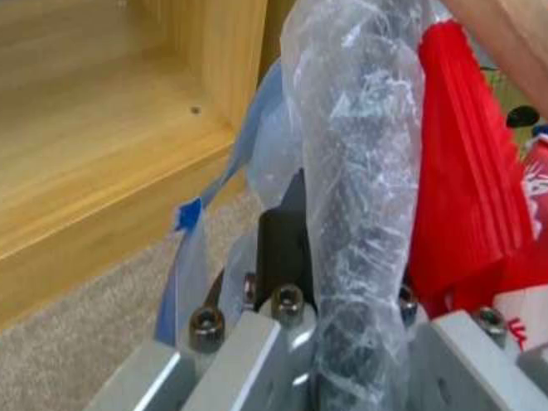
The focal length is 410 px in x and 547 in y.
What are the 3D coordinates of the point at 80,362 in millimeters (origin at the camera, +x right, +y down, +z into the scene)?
(-228, 139, 484)

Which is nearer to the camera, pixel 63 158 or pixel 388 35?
pixel 388 35

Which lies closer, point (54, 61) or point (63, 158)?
point (63, 158)

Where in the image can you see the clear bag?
(355, 178)

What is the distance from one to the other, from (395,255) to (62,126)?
547 mm

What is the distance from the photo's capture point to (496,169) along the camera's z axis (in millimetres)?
104

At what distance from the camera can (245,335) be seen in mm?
85

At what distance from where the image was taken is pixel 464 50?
0.363 feet

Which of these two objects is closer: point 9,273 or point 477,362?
point 477,362

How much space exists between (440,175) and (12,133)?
56.0 cm

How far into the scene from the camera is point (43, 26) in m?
0.647

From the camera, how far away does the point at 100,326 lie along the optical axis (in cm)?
50.9

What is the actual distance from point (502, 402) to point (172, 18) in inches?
26.35

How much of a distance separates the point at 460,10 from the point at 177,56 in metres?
0.628

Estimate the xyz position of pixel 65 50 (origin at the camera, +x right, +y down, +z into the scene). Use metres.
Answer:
(-0.318, -0.178, 0.626)

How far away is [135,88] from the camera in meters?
0.610

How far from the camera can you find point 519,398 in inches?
2.73

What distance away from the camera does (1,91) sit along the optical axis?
21.88 inches
